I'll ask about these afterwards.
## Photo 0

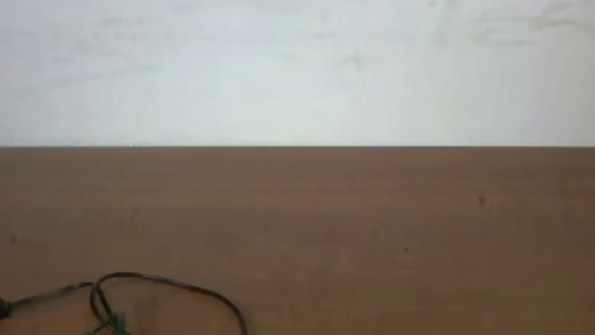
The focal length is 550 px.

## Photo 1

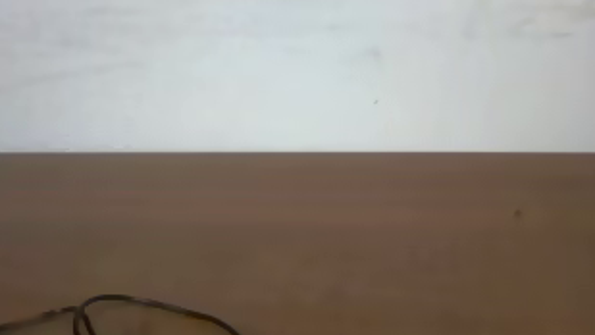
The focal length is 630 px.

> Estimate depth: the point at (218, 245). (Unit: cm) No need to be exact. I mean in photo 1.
50 cm
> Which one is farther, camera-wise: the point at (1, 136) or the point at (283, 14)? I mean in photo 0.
the point at (1, 136)
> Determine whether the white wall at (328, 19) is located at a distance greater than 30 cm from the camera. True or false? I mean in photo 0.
true
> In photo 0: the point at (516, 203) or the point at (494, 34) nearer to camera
the point at (516, 203)
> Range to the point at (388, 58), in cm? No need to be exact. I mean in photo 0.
59 cm
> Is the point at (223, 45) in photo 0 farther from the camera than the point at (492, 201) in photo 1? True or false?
true
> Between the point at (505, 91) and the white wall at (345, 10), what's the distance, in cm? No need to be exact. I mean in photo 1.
17 cm
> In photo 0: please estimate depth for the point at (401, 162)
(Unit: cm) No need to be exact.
58 cm
